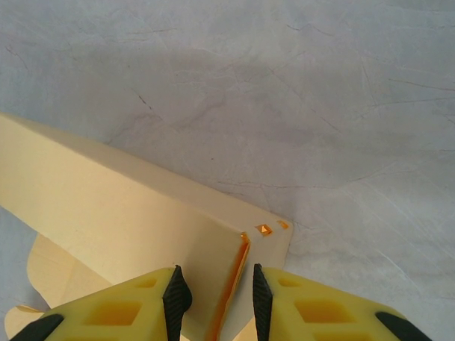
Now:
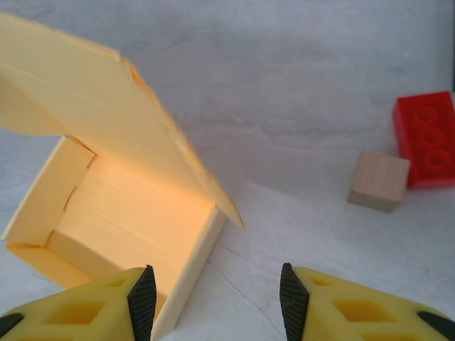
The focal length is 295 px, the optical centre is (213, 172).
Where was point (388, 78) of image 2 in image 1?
out of view
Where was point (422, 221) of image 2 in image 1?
out of view
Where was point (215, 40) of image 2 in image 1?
[268, 103]
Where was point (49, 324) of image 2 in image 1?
on the gripper
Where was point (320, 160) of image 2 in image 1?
out of view
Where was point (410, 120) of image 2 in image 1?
out of view
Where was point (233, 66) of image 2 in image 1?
[314, 149]
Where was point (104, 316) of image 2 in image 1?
on the gripper
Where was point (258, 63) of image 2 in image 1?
[359, 140]
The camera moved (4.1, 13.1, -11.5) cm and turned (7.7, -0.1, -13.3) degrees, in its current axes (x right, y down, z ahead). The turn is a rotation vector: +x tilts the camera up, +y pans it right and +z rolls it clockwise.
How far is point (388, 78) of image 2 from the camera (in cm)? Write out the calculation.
In image 1: out of view, so can't triangulate
Estimated depth ≈ 23.9 cm
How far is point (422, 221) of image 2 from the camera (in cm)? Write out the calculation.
In image 1: out of view, so can't triangulate
Estimated depth ≈ 19.8 cm
